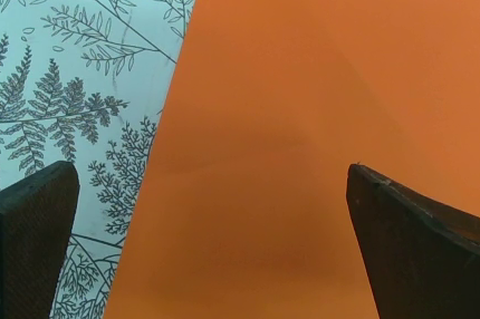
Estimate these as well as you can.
To be in line with the cloth at (323, 71), the fingertips should slide 0.048 m right.
In the gripper's forward direction, the gap from the tips to the paper at (356, 71) measures 0.054 m.
To reach the paper at (356, 71), the hand has to go right.
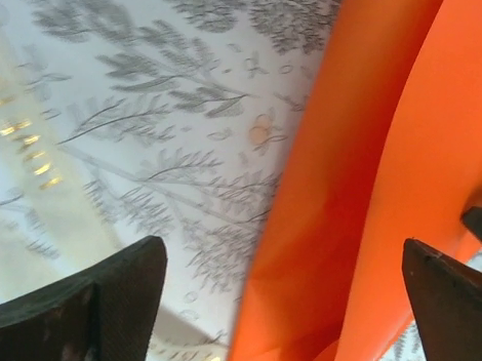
To be in line with the ribbon at (196, 359), the fingertips should slide 0.050 m left.
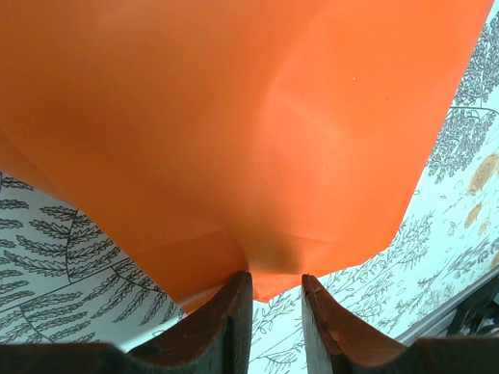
To be in line with the paper at (238, 126), the fingertips should slide 0.011 m left.
